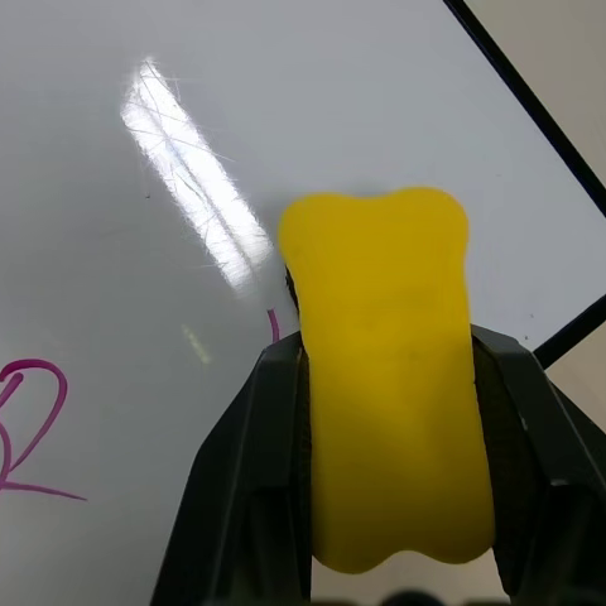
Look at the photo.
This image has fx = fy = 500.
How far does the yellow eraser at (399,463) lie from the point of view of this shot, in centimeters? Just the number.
7.7

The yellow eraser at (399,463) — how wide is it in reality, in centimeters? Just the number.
2.7

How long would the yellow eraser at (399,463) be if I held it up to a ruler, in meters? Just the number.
0.061

